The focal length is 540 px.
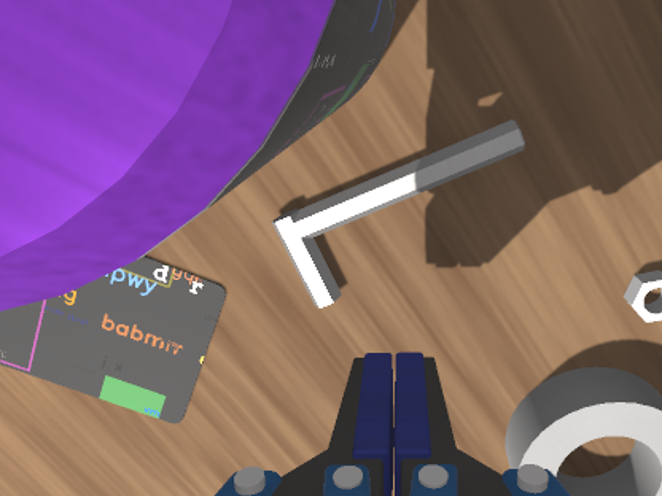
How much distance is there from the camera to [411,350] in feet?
0.556

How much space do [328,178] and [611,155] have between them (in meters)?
0.079

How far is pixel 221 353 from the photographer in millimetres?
178

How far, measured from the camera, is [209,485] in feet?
0.642

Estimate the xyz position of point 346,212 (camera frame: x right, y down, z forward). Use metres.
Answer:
(0.005, -0.010, 0.149)

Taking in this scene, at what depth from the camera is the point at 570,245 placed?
15.2 cm

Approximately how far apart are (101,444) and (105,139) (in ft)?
0.625

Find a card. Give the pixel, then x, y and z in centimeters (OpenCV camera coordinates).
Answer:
[104,336], at (-7.0, 2.8, 17.9)

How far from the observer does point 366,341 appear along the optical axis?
0.170 metres

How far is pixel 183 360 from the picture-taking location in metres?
0.179

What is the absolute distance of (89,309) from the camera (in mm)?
177

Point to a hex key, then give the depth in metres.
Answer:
[382,194], 0.146 metres

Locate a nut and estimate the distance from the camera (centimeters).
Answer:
(658, 306), 15.2 centimeters

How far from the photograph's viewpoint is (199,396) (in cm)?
18.4

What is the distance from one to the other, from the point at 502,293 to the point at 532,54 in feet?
0.224

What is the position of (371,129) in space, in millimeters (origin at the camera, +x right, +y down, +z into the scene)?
(11, -32, 149)

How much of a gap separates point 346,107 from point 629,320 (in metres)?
0.106
